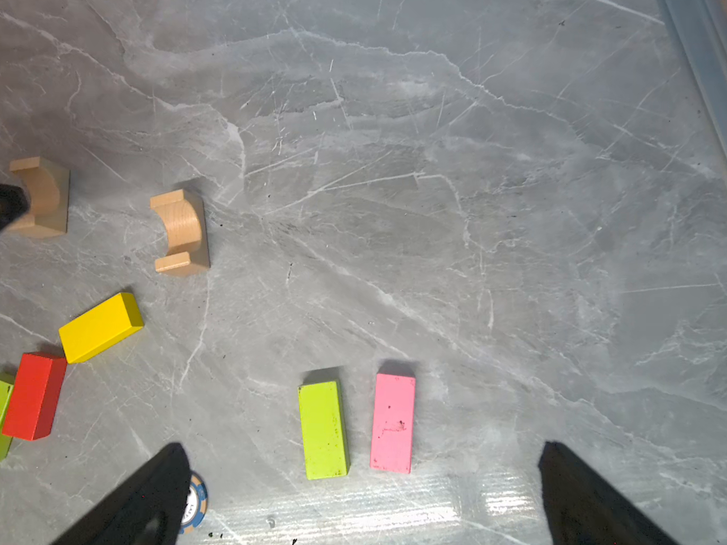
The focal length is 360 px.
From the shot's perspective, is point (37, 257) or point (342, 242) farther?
point (37, 257)

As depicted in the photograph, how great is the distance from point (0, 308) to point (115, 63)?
240 mm

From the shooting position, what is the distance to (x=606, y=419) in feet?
0.831

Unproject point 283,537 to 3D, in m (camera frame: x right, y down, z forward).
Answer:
(-0.059, 0.181, 0.269)

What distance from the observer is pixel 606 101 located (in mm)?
282

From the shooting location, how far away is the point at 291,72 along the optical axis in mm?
321

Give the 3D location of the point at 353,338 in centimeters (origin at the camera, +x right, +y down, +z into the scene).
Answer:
(-0.8, 4.8, 28.2)

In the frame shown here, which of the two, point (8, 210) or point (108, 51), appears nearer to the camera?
point (8, 210)

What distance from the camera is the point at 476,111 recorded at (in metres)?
0.295

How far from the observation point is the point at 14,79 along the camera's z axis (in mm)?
359

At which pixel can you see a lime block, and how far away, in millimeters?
[323,428], 261 millimeters

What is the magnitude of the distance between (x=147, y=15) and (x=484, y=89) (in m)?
0.338

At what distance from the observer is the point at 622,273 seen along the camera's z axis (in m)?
0.264

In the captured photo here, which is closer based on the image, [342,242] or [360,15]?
[342,242]

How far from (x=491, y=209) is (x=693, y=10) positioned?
243mm

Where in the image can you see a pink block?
[392, 422]

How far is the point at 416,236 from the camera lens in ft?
0.940

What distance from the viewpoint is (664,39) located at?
28.3cm

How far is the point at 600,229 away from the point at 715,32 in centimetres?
20.2
